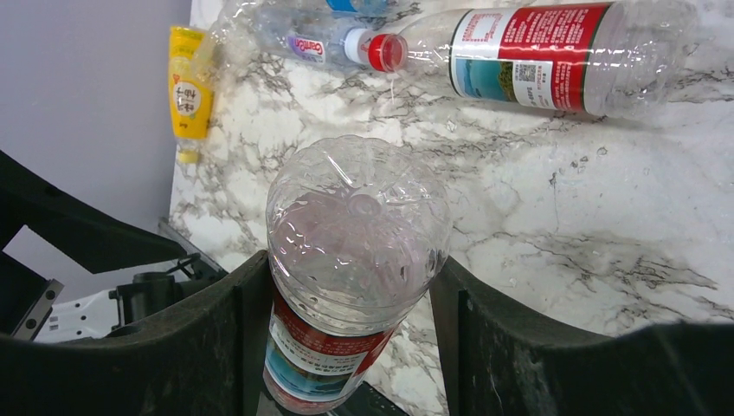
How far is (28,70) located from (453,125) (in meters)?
0.691

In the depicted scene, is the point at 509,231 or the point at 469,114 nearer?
the point at 509,231

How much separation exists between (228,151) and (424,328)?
0.425m

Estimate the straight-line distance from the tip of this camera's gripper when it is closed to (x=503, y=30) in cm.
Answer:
18.1

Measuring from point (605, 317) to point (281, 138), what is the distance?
1.350 ft

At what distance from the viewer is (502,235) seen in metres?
0.300

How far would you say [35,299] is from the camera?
22.8 cm

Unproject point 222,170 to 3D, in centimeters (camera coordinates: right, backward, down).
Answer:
(-24.1, -61.5, -6.6)

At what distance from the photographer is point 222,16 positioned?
0.593 metres

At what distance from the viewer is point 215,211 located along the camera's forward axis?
63.4 cm

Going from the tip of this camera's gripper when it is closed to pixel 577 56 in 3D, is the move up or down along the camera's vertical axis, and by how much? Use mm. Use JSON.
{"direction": "up", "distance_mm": 104}

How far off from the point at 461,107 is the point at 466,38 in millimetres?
79

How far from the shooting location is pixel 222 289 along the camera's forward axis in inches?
4.01

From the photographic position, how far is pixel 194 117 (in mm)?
615

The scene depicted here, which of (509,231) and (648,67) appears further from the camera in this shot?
(509,231)

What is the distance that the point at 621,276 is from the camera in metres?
0.245

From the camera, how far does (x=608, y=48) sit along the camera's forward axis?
19.8cm

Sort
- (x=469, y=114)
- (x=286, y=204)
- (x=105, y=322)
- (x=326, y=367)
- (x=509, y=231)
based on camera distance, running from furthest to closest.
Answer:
(x=105, y=322) → (x=469, y=114) → (x=509, y=231) → (x=326, y=367) → (x=286, y=204)

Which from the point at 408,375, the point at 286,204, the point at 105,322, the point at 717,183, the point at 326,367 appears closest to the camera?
the point at 286,204

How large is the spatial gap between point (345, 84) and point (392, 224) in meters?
0.341

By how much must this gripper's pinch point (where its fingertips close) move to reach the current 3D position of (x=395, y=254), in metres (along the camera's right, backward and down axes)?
(0.014, 0.039, -0.006)

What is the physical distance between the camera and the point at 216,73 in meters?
0.591

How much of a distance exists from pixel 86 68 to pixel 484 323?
81.0cm

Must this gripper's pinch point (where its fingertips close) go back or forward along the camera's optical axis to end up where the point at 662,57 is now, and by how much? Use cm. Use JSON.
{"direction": "forward", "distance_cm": 3.6}

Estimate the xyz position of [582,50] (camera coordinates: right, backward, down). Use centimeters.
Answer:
(11.7, -20.5, -8.8)

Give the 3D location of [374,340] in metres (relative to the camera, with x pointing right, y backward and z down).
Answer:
(0.002, -0.128, 0.044)

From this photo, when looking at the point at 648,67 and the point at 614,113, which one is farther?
the point at 614,113
